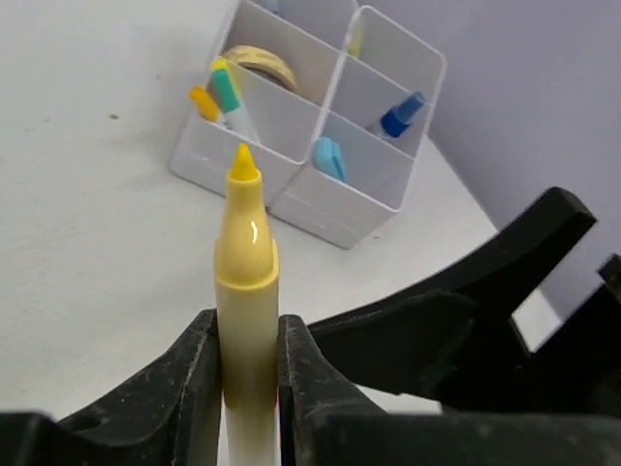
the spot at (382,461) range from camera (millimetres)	32
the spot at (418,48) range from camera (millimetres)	498
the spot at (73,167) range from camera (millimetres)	399
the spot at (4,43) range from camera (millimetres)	425
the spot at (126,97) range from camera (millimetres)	463
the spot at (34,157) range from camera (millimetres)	385
